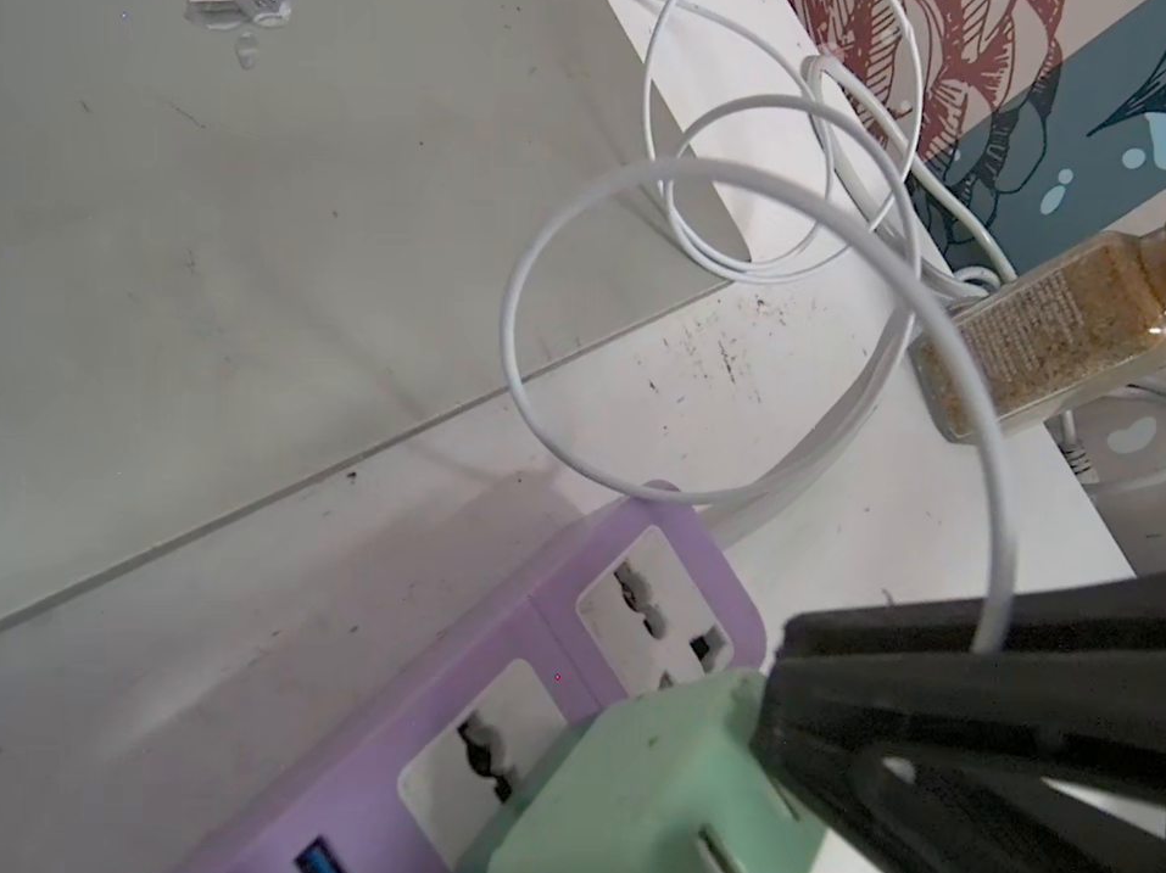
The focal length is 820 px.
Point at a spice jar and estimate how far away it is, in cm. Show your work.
Position in the image: (1095, 322)
Endpoints: (1080, 244), (1142, 374)
Apparent size = √((1142 - 1080)² + (374 - 244)²) = 144 px
Actual size ≈ 5.3 cm
Distance = focal length · actual size / apparent size = 820 · 5.3 / 144 = 30.2 cm
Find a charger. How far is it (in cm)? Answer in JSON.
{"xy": [648, 849], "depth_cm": 10.2}
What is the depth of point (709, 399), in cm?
26.7
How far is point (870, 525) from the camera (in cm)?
30.0
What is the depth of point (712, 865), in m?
0.105
